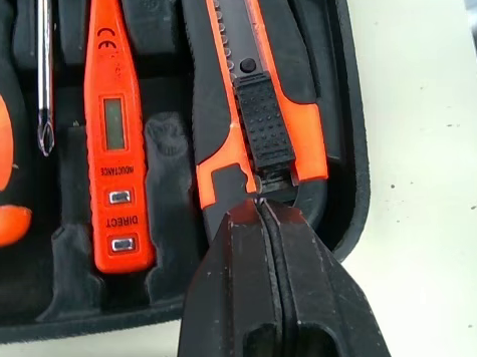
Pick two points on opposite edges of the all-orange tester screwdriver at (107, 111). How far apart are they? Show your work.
Physical size ~ 1.7 cm
Edge pixels: (85, 114), (140, 109)
Size in the image = sqrt((140 - 85)**2 + (114 - 109)**2) = 55 px
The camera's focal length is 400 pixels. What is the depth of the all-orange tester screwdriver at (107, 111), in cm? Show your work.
Depth = focal length * physical size / size in the image = 400 * 1.7 / 55 = 12.4 cm
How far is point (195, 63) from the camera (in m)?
0.122
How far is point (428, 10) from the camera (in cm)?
16.1
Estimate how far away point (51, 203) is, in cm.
12.4
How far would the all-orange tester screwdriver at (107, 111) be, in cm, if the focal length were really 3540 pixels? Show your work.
Depth = focal length * physical size / size in the image = 3540 * 1.7 / 55 = 109.4 cm
